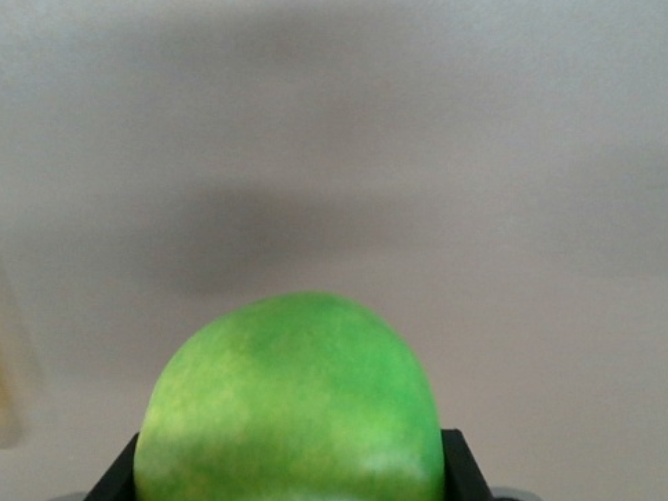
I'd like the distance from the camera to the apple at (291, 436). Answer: 11 cm
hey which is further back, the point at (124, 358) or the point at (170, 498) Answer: The point at (124, 358)
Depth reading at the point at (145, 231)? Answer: 36 cm
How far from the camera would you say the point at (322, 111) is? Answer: 31 cm
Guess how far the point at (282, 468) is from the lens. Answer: 11 cm
